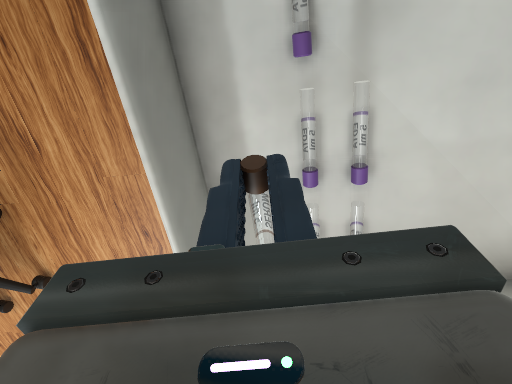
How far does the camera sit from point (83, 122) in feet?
2.577

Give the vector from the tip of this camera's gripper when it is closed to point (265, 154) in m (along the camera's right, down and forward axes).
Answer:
(0.010, -0.027, 0.128)

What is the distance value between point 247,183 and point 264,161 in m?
0.015

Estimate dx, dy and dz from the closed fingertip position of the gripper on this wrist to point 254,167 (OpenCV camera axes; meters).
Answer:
(-0.001, -0.001, -0.015)

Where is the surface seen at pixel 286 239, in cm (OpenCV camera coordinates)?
(1.0, 1.6, 9.7)

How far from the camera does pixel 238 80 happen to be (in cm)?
26.3

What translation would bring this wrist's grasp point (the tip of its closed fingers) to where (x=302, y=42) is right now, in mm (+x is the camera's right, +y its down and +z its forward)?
(38, -109, 63)

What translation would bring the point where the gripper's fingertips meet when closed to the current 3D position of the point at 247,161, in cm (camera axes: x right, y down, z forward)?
(-0.4, -0.5, -1.0)

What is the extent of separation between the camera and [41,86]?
757mm

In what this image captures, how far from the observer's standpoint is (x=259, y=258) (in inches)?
2.90

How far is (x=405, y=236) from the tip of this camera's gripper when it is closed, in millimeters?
101

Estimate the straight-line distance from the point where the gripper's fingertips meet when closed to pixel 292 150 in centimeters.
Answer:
13.0

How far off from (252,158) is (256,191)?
0.018m

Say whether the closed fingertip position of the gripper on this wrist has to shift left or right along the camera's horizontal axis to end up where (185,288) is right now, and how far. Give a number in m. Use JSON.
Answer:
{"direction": "left", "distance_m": 0.017}

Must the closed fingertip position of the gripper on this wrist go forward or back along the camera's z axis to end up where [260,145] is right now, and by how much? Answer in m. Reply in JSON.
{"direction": "forward", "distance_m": 0.124}

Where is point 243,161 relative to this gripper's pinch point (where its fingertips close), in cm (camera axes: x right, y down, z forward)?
(-0.7, -0.5, -1.0)

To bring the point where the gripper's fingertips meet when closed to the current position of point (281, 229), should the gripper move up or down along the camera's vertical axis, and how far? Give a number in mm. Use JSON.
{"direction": "down", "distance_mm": 25}

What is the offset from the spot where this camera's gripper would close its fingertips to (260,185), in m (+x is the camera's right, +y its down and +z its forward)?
(0.003, 0.008, -0.009)

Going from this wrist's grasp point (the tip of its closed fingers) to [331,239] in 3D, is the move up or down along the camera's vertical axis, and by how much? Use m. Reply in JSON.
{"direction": "down", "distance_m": 0.025}

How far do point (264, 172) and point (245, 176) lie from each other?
0.010m
